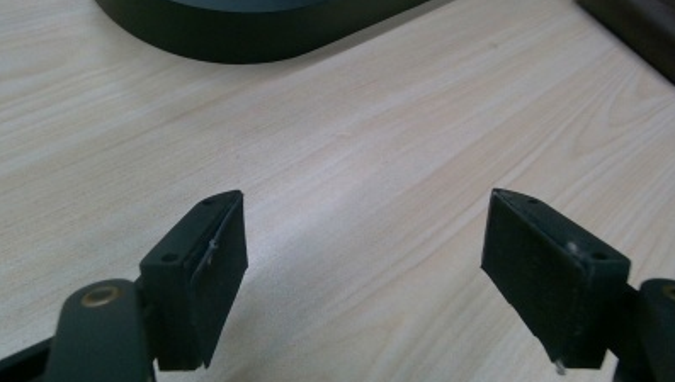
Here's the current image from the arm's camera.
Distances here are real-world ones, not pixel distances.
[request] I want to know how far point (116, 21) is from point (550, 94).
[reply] About 9.2 inches.
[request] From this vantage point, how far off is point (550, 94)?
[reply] About 8.6 inches.
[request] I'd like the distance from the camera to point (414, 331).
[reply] About 5.4 inches.
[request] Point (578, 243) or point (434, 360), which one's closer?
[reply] Point (578, 243).
